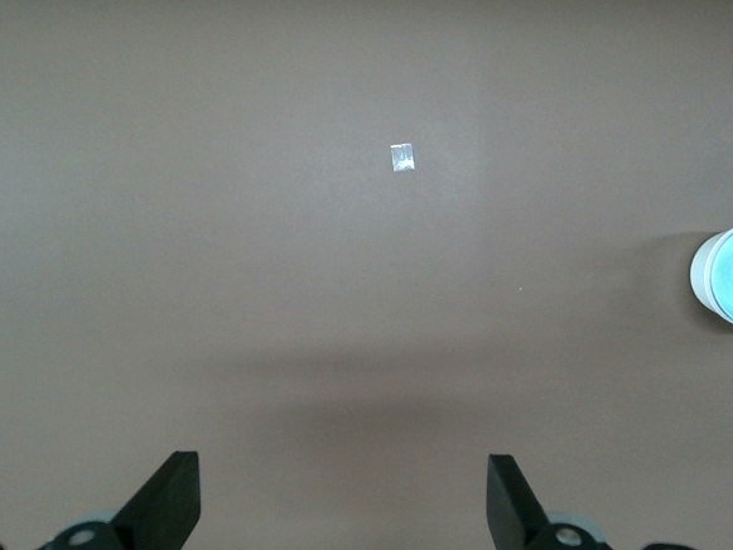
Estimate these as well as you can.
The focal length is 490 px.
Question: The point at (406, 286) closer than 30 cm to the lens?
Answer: no

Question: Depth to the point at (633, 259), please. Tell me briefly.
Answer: Close to 57.2 cm.

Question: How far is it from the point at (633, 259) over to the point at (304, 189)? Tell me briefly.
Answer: Best guess: 39.8 cm.

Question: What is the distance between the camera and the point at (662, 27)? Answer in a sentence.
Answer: Its depth is about 55.2 cm.

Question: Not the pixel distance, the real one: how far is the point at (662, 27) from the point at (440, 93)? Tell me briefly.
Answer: Looks like 26.6 cm.

